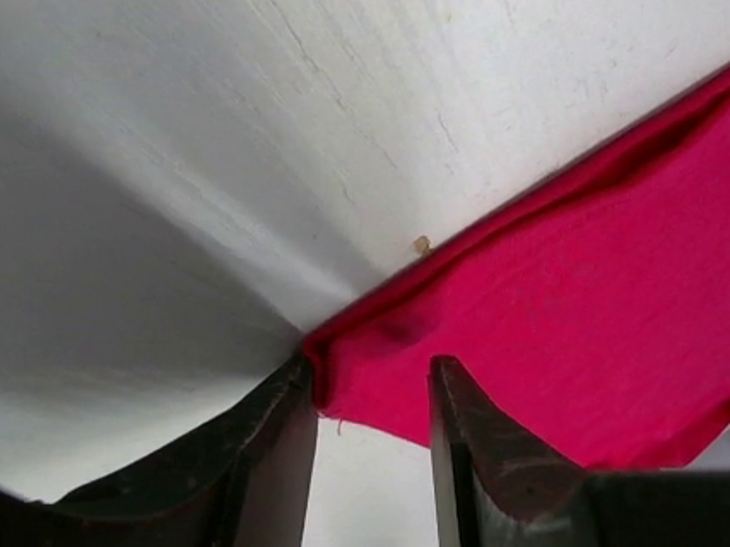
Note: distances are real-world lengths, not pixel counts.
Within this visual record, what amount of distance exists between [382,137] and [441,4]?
0.022 m

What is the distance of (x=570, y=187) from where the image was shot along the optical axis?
0.136 m

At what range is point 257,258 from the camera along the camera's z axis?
11.4 cm

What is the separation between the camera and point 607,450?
42.0 cm

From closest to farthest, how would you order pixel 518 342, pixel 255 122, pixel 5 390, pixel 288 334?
pixel 255 122, pixel 5 390, pixel 288 334, pixel 518 342

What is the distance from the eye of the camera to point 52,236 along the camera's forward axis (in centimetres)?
9.1

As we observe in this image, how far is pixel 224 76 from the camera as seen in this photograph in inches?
3.26

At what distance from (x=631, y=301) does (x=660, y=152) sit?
0.082 metres

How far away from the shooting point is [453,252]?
5.38 inches

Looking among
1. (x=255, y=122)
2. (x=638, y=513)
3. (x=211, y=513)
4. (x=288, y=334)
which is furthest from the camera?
(x=288, y=334)

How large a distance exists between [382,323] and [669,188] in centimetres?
7.5

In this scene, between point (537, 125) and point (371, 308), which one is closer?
point (537, 125)

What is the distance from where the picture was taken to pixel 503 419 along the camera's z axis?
10.1cm

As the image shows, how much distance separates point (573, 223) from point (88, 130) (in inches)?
4.02

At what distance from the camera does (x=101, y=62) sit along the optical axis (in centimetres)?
7.5

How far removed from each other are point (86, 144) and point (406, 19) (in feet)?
0.141

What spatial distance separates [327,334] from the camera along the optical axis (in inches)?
5.56

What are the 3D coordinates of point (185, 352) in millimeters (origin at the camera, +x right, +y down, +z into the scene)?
(-34, 15, 127)

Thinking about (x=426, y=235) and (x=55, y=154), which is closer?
(x=55, y=154)

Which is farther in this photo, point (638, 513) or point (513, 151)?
point (513, 151)

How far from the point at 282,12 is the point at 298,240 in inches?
1.71

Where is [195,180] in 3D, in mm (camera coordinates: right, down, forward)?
(-23, -13, 94)

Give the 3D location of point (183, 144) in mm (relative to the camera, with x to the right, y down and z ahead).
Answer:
(-23, -17, 88)
